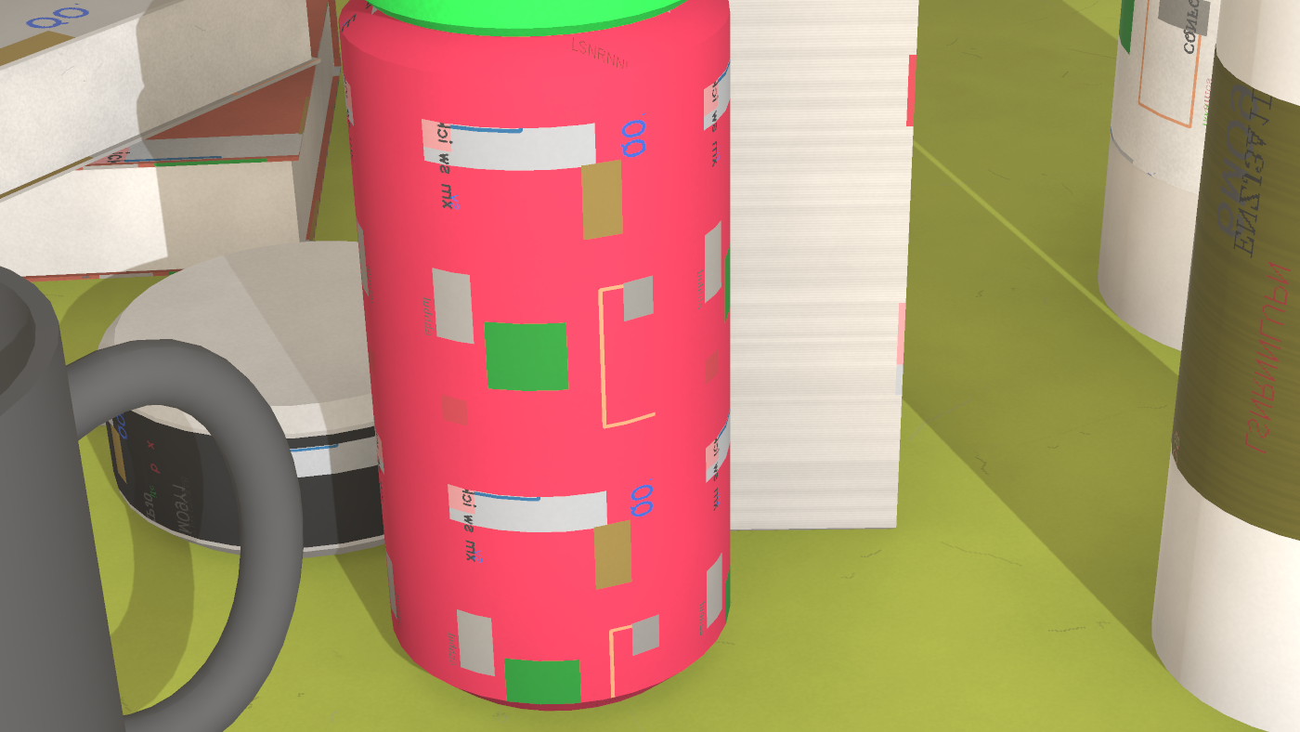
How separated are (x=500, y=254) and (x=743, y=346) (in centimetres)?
9.1

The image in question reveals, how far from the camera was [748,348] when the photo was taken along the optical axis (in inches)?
16.50

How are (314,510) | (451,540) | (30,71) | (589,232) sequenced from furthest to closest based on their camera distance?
(30,71), (314,510), (451,540), (589,232)

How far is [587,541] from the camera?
1.195 ft

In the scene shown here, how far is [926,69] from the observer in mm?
677

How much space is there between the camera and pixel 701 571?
0.38 meters

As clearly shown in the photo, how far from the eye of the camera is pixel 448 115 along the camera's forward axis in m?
0.33

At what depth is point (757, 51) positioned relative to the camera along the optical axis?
39.1 centimetres

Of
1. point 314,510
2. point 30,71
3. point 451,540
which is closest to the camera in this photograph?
point 451,540

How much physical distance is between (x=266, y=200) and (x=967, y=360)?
0.18 meters

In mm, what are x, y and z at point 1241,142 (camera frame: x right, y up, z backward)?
(94, 36, -343)

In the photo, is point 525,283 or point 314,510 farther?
point 314,510

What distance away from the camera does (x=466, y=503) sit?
36.3 cm

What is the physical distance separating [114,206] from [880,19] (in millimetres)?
237

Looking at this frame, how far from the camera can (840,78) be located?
39.3 cm

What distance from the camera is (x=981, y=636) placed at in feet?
1.33

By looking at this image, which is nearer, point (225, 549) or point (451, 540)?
point (451, 540)

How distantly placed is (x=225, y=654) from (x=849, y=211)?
0.471 feet

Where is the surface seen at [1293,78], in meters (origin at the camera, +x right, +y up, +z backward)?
(0.099, 0.044, -0.329)

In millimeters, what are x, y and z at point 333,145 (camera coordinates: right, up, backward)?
(-92, 64, -629)

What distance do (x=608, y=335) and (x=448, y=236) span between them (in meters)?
0.03

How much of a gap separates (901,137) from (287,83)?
0.24m

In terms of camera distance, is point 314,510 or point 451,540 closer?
point 451,540
